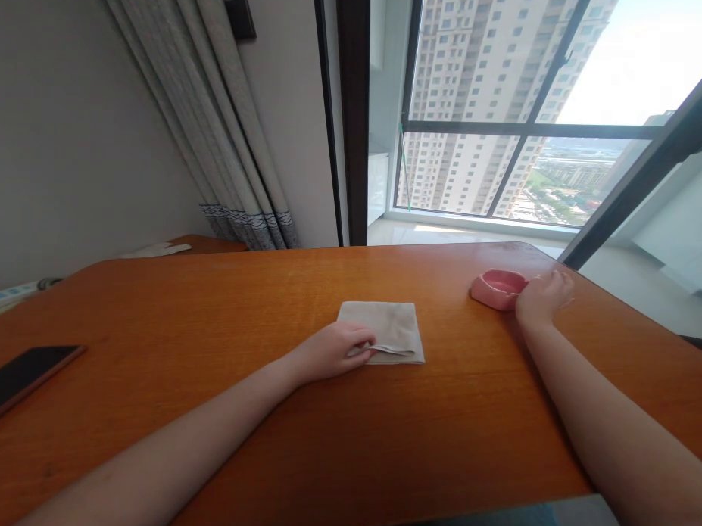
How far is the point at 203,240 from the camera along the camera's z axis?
132.0 centimetres

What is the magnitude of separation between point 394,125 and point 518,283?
6.872 ft

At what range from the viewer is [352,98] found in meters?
0.775

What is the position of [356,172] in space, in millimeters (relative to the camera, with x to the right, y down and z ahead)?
(29, -493, 953)

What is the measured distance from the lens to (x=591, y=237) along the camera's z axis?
0.791 meters

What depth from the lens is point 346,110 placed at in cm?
80.5

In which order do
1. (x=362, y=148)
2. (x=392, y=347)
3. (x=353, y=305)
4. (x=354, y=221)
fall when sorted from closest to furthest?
(x=392, y=347)
(x=353, y=305)
(x=362, y=148)
(x=354, y=221)

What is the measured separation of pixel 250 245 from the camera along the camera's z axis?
3.815 feet

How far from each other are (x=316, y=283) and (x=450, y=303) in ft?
0.942

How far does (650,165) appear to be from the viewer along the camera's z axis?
58.6 centimetres

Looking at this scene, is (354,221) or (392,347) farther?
(354,221)

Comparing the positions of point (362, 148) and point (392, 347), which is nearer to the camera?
point (392, 347)

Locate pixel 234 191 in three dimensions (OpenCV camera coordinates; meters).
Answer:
(-0.435, -0.360, 0.932)

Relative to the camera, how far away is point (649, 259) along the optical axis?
1675 mm

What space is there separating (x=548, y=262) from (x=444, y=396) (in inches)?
20.67

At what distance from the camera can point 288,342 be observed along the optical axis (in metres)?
0.399

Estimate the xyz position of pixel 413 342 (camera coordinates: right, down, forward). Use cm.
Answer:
(9.3, 15.4, 33.8)

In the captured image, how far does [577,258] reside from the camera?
0.870 meters

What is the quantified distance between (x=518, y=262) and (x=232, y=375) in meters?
0.655

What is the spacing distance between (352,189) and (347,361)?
0.912m

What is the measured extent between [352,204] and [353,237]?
221 millimetres

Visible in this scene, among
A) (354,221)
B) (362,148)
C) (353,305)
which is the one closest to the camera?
(353,305)
